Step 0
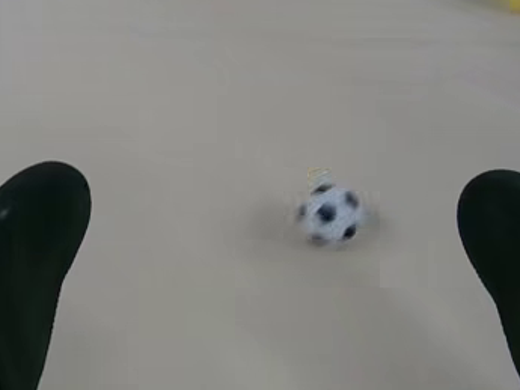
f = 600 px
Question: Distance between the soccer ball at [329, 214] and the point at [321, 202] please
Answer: About 0.5 cm.

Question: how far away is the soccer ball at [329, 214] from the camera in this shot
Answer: About 22.3 cm.

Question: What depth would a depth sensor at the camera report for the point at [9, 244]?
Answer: About 7.3 cm.

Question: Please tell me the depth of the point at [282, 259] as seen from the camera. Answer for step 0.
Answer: About 21.2 cm.

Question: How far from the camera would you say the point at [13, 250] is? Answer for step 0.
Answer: About 7.4 cm.

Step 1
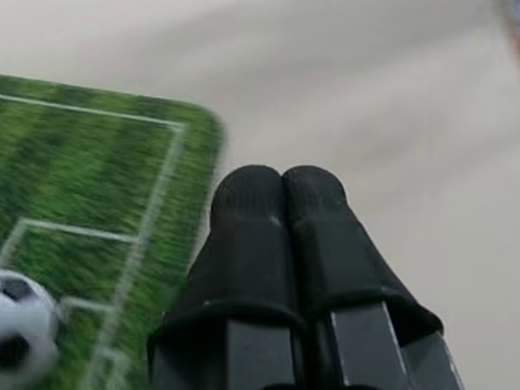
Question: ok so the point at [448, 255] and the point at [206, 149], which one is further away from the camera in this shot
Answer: The point at [206, 149].

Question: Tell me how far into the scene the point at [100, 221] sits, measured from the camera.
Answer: About 15.6 cm.

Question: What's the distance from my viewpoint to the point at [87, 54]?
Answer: About 22.1 cm.

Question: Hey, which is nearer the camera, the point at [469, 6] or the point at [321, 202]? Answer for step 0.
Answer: The point at [321, 202].

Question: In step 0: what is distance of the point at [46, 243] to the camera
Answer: About 8.5 cm.

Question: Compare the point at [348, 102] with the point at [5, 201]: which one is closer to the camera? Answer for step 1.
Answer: The point at [5, 201].

